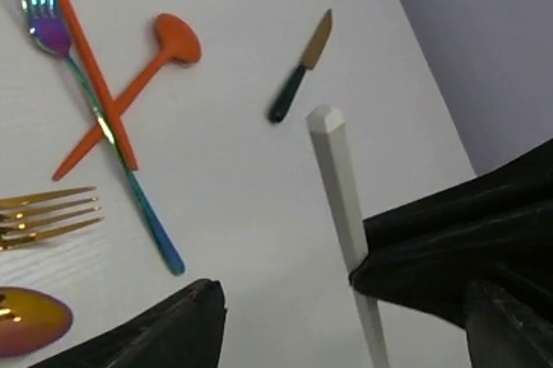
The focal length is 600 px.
- With y measured upward from the image's bottom edge, is the y of the iridescent fork at (44, 18) less than the y of the white chopstick-like stick at (326, 124)?
- no
- If a ripple spread out evenly in all directions from the camera, which object would it pass second, the orange spoon at (178, 43) or the white chopstick-like stick at (326, 124)?
- the orange spoon
- If this were one lens of a stereo pair, which would show the smaller disparity between left and right images: the white chopstick-like stick at (326, 124) or the orange spoon at (178, 43)?
- the orange spoon
- In the image, which direction should the iridescent fork at (44, 18) be nudged to increase its distance from the white chopstick-like stick at (326, 124), right or left?
- left
- Would a rightward swipe starting at the orange spoon at (178, 43), as seen by the camera, head toward the white chopstick-like stick at (326, 124)?
- yes
- If a laser pointer's dot moved from the iridescent fork at (44, 18) to the orange spoon at (178, 43) on a screen displaying this picture, would it travel right or left?
- right
